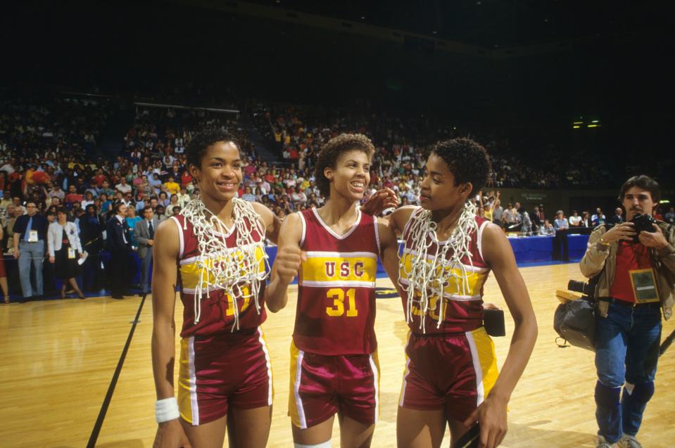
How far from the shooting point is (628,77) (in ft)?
73.6

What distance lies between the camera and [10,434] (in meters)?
3.38

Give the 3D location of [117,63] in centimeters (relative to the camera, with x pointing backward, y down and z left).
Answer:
(-1770, -622, 854)

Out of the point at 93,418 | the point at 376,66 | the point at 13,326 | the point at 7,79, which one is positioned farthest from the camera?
the point at 376,66

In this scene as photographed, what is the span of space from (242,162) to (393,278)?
0.95m

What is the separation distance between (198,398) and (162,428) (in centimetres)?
20

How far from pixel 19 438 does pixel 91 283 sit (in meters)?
5.87

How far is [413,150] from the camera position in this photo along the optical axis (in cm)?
2011

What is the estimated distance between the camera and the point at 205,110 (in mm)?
16922

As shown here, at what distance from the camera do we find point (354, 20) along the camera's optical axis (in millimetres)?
20750

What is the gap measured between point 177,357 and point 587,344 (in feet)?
13.1

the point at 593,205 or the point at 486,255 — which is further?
the point at 593,205

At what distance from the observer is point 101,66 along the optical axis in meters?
17.5

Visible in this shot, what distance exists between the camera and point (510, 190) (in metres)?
20.3

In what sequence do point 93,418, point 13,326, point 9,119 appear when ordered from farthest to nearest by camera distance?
point 9,119 → point 13,326 → point 93,418

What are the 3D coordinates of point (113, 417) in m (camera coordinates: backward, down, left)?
(-3.66, 1.55, 1.79)

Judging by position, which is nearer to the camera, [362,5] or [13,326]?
[13,326]

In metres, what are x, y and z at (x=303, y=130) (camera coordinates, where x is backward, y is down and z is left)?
(-18.08, -3.71, 1.37)

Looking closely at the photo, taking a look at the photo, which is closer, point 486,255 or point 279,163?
point 486,255

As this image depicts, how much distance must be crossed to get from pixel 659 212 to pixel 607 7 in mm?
8588

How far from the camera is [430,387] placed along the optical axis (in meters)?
1.89

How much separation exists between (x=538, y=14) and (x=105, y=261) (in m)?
19.8

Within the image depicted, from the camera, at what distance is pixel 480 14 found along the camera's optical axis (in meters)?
19.9
